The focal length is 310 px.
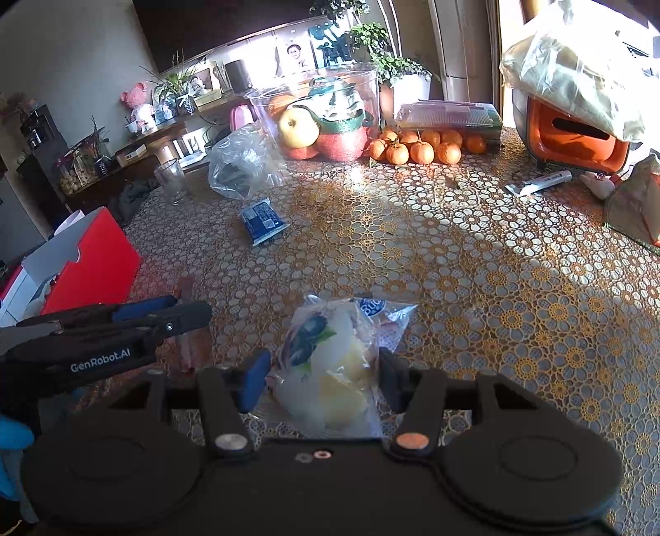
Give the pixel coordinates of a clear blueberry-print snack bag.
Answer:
[330,371]

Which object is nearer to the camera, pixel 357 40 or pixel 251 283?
pixel 251 283

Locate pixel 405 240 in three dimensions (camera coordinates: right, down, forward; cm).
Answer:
(8.6, -4.4, 31.7)

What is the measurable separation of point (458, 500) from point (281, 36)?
2039mm

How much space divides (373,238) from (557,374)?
0.753ft

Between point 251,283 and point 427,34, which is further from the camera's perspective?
point 427,34

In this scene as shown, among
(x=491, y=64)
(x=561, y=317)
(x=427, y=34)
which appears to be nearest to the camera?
(x=561, y=317)

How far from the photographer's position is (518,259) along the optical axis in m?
0.26

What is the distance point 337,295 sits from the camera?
11.23 inches

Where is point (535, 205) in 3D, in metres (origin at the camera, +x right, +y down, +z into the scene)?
(0.263, -0.095, 0.309)

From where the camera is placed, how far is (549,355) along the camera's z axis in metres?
0.19

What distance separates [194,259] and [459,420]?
14.19 inches

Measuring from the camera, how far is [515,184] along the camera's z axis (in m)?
0.34

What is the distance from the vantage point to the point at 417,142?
41.8 cm

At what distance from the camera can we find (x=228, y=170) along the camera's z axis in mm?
441

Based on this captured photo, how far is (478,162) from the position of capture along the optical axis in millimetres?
402

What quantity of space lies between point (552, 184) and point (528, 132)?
8.3 cm

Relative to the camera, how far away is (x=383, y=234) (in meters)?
0.33
